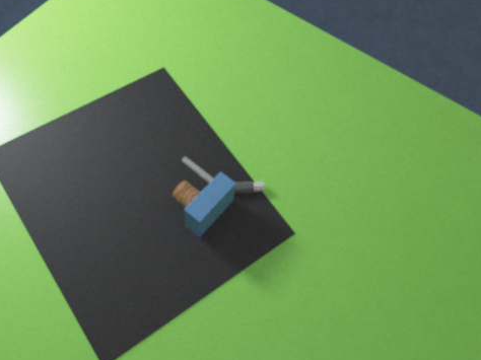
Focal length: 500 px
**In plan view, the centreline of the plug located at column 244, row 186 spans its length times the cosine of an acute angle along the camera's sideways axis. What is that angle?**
6°

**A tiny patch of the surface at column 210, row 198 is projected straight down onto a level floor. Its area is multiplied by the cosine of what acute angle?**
0°

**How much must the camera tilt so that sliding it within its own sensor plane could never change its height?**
27°

